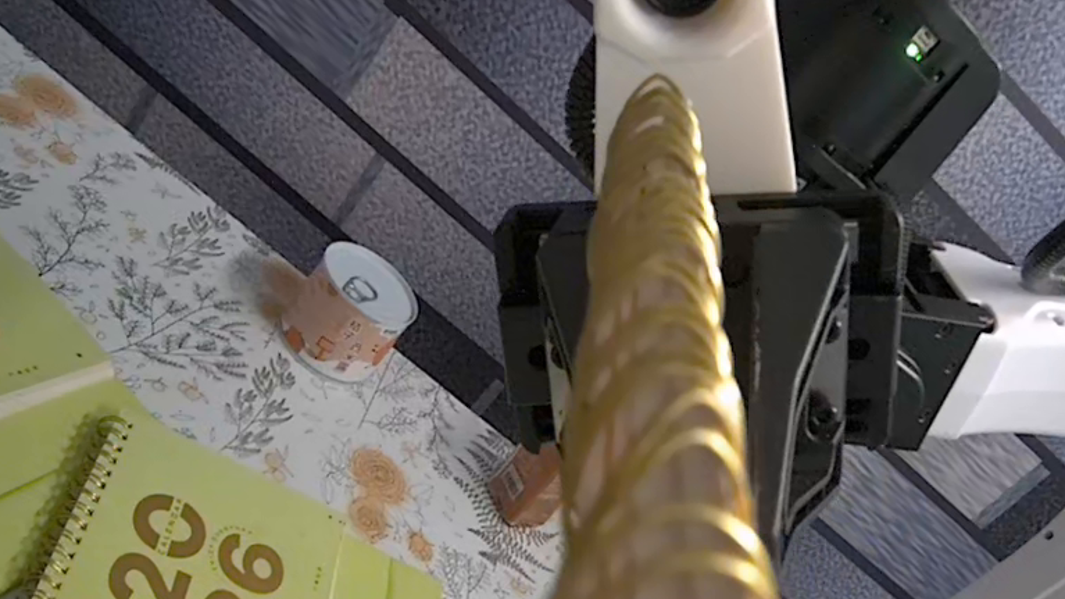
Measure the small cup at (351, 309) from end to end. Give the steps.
Actual size ≈ 9.0 cm
Edges: (314, 367), (385, 260)
Size in the image = √((385 - 314)² + (367 - 260)²) = 128 px
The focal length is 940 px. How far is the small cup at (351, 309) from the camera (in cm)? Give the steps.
Distance = focal length × actual size / size in the image = 940 × 9.0 / 128 = 66.1 cm
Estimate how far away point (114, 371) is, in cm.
52.6
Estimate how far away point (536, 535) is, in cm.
71.7
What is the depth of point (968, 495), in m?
0.845
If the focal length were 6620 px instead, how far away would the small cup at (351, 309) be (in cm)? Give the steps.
Distance = focal length × actual size / size in the image = 6620 × 9.0 / 128 = 465.5 cm
